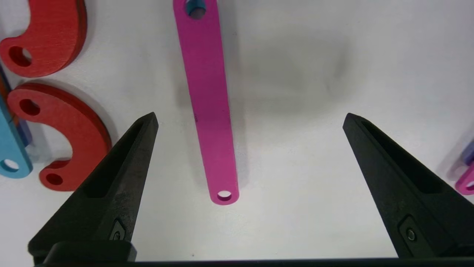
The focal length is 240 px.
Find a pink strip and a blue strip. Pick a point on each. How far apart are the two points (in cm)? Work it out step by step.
Pink strip: pixel (207, 103), depth ≈ 12.8 cm
Blue strip: pixel (11, 148), depth ≈ 13.5 cm
Gap in the image plane ≈ 11.5 cm
Depth gap = 13.5 - 12.8 = 0.7 cm
Total distance = sqrt(gap in the image plane^2 + depth gap^2) = sqrt(11.5^2 + 0.7^2) = 11.5 cm
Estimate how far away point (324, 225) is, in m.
0.196
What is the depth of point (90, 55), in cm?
12.3
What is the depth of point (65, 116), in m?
0.131
